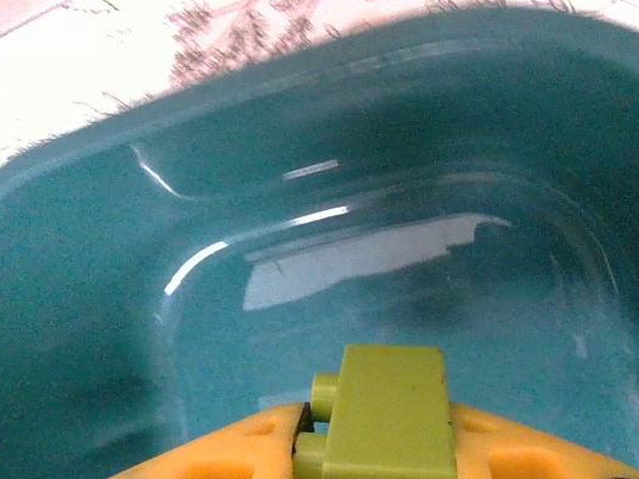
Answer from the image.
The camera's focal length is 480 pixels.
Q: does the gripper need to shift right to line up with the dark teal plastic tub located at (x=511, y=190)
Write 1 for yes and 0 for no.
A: 1
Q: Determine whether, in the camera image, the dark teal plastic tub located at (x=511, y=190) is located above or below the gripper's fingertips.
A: above
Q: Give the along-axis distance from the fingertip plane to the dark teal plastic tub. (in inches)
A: 1.8 inches
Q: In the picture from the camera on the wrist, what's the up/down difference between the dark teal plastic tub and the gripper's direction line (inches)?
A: 1.3 inches up
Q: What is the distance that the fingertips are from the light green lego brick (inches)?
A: 1.1 inches
